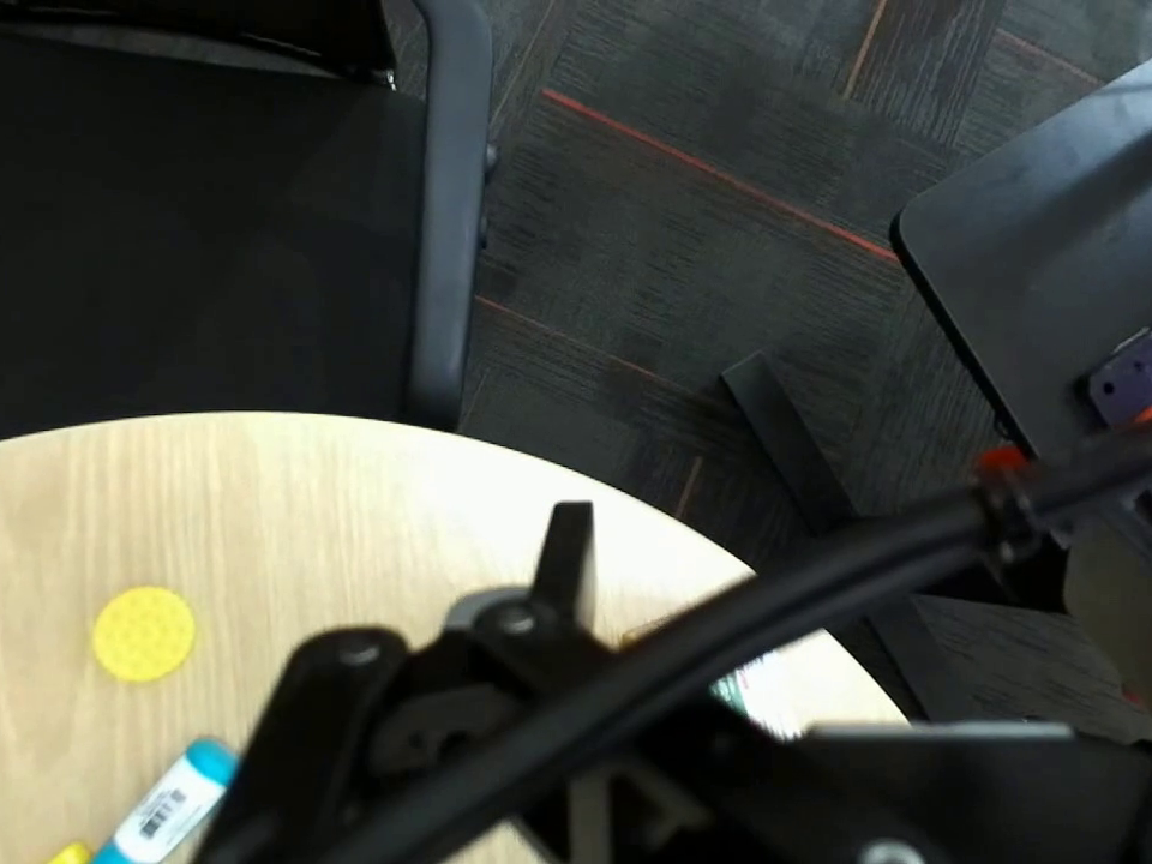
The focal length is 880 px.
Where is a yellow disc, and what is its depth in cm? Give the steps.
Pixel: (144, 633)
Edge pixels: (143, 586), (143, 683)
Apparent size = 683 − 586 = 97 px
Real size ≈ 4.8 cm
Distance from the camera = focal length × real size ÷ apparent size = 880 × 4.8 ÷ 97 = 43.5 cm
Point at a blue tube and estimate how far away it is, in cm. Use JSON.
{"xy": [165, 803], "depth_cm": 41.3}
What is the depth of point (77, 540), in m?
0.446
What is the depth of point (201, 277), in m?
0.735
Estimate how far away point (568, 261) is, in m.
1.258
